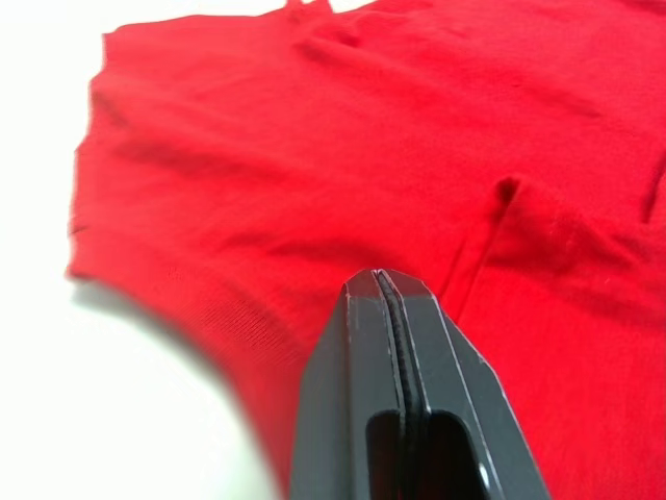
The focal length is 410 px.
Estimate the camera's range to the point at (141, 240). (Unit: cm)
I'd estimate 13.2 centimetres.
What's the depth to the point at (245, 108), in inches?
It's roughly 7.2 inches from the lens.
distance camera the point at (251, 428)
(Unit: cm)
Roughly 9.7 centimetres from the viewpoint.
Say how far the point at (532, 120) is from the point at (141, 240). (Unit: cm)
Around 15.2 centimetres, point to point.
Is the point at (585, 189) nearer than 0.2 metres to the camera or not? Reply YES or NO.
YES
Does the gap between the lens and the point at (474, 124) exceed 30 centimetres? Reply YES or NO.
NO
